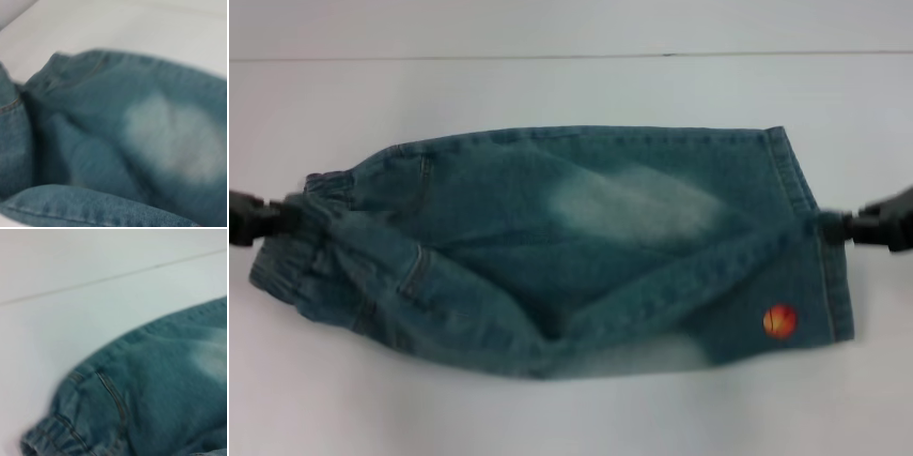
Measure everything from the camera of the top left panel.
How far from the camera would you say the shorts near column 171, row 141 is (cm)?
34.8
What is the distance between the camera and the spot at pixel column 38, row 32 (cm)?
69.9
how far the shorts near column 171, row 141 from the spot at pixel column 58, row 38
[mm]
402
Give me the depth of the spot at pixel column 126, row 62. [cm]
47.7
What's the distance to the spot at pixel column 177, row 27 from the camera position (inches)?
19.3
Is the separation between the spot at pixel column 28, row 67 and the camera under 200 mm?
no
